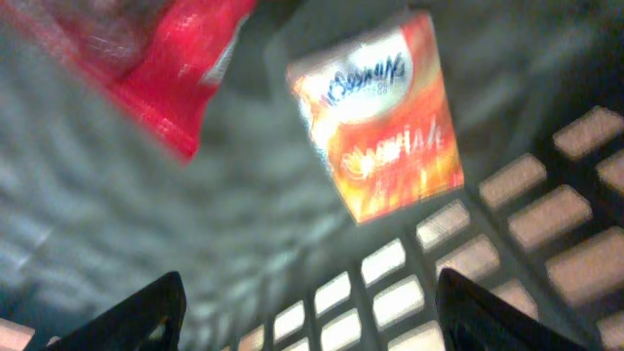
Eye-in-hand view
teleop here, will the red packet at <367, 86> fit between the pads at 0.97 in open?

no

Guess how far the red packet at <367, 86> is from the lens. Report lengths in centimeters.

Its depth is about 11 cm.

